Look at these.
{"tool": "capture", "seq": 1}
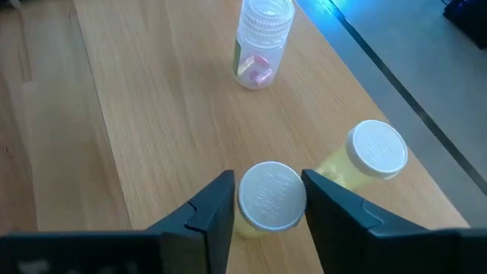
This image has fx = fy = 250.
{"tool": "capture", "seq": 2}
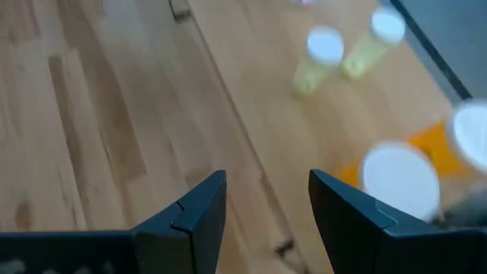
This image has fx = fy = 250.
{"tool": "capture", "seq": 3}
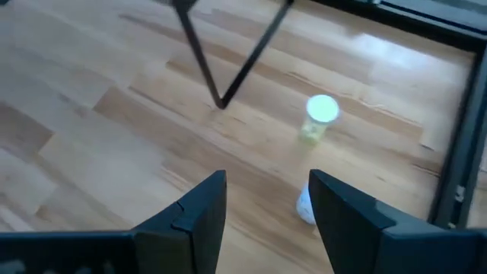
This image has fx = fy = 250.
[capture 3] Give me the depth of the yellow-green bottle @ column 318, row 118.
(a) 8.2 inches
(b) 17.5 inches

a

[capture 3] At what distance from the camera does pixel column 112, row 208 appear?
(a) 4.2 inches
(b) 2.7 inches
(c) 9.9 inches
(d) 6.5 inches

c

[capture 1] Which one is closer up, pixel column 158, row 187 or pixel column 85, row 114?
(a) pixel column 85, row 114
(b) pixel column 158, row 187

b

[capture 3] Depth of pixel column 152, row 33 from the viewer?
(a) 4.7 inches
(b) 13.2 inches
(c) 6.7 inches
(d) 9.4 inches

b

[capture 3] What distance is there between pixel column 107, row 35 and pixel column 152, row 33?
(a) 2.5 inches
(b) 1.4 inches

a

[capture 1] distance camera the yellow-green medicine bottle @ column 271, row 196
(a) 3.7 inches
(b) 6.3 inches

a

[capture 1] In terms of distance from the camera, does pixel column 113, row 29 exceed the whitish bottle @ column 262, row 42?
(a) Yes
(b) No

a

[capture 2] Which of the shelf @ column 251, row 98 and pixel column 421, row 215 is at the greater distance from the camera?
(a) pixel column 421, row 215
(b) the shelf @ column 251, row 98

b

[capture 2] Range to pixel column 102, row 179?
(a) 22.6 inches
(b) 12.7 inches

b

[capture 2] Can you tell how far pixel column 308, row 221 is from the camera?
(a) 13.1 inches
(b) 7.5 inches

b

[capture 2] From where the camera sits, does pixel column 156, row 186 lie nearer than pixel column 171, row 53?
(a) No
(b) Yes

b

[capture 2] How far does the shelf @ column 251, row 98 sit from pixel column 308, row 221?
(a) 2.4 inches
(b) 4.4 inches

b

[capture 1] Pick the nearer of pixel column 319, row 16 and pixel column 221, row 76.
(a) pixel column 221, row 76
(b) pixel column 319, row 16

a

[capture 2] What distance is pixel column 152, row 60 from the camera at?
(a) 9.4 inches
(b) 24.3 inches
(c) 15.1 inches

c

